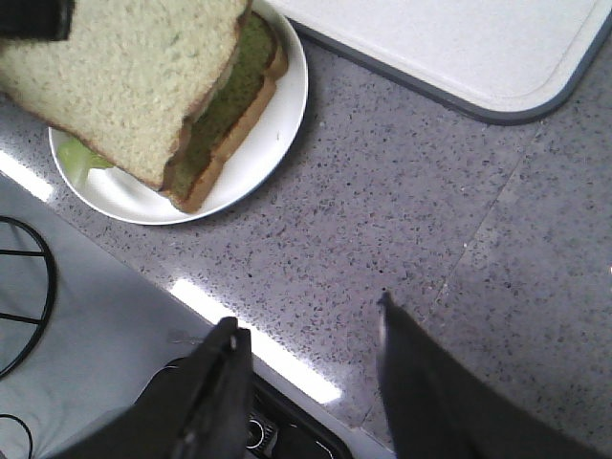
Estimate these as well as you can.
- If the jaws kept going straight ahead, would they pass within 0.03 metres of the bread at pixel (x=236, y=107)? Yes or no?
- No
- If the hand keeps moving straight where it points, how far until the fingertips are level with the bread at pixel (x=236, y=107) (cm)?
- 21.4 centimetres
